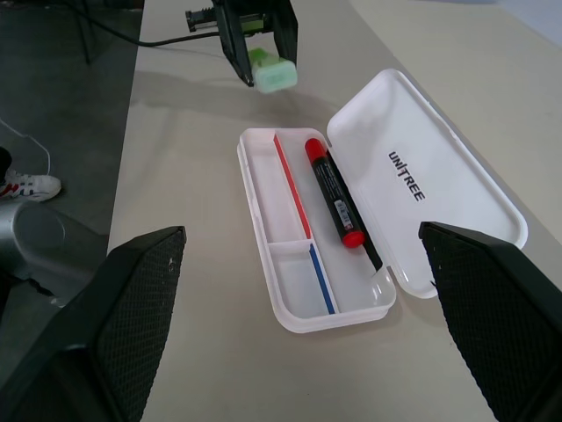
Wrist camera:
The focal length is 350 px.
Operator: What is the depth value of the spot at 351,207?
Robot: about 288 millimeters
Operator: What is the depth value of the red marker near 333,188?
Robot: about 298 millimeters
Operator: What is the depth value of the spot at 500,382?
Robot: about 67 millimeters
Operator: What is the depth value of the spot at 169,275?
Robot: about 88 millimeters
